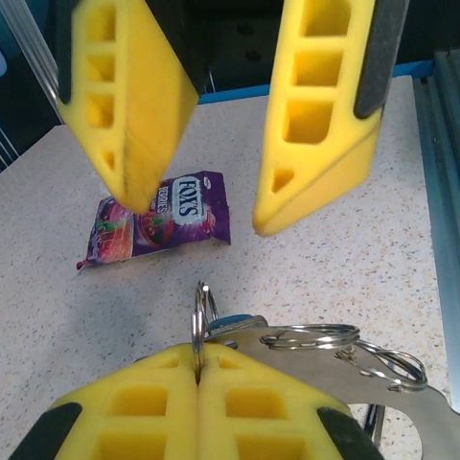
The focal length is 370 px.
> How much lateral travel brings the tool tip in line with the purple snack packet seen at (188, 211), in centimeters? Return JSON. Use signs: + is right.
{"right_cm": -1.2}
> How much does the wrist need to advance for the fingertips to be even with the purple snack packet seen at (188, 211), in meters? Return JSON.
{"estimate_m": 0.289}
